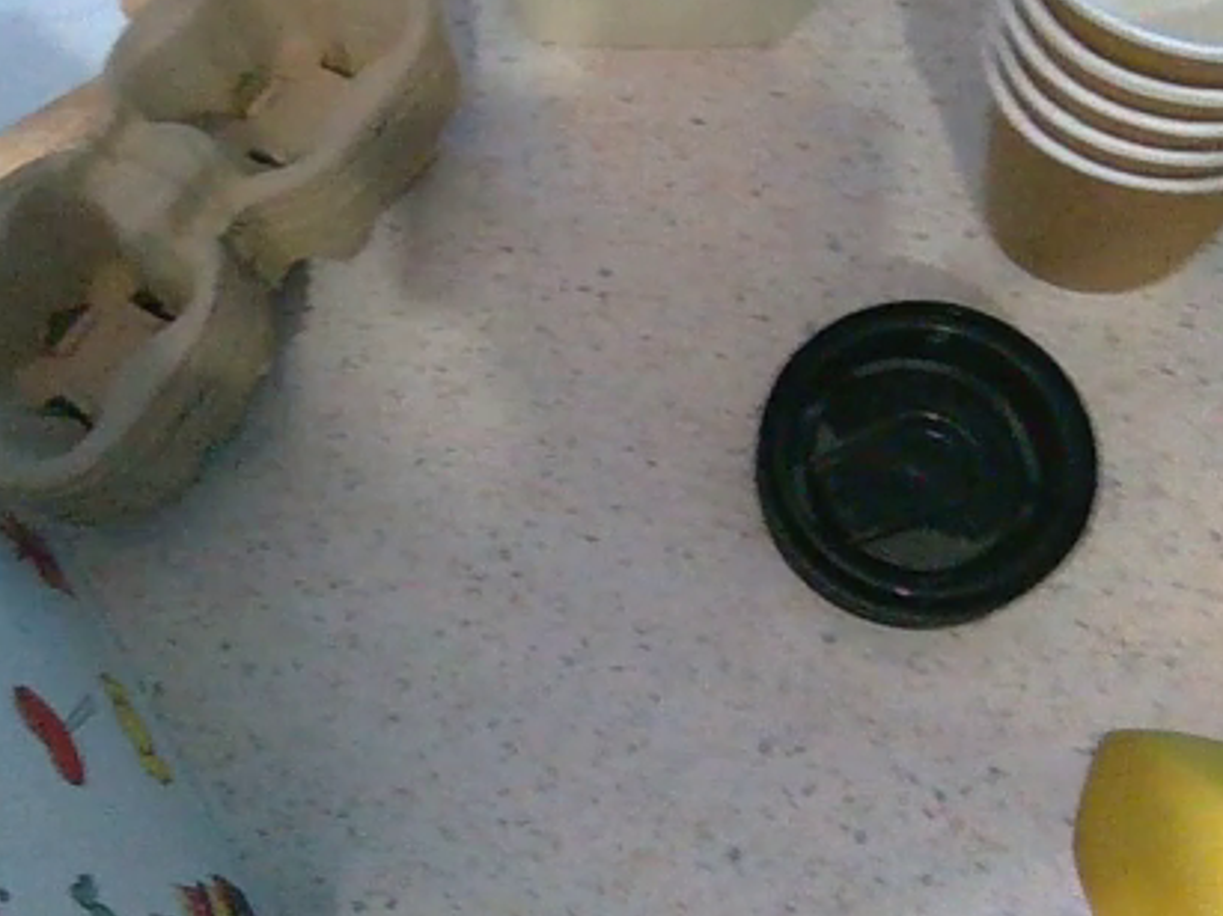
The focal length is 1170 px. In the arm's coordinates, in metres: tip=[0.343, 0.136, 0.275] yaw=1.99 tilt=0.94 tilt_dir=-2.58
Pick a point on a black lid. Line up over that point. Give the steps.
Black lid: pixel (926, 459)
Going straight down, the gripper lands at: (684, 900)
Offset right in the image ≈ 0.080 m
Offset up in the image ≈ 0.113 m
Image right, in the arm's axes = (cos(yaw), sin(yaw)) = (cos(1.99), sin(1.99)) = (-0.407, 0.913)
Image up, in the arm's axes = (-sin(yaw), cos(yaw)) = (-0.913, -0.407)
Move = offset right × image right + offset up × image up = 0.080 × (-0.407, 0.913) + 0.113 × (-0.913, -0.407) = (-0.136, 0.027) m
Target = tip + move = (0.343, 0.136) + (-0.136, 0.027) = (0.207, 0.163) m
Distance to move = √((-0.136)² + 0.027²) = 0.139 m
Already lined up (within 0.02 m)? 0.139 ≥ 0.02, so no
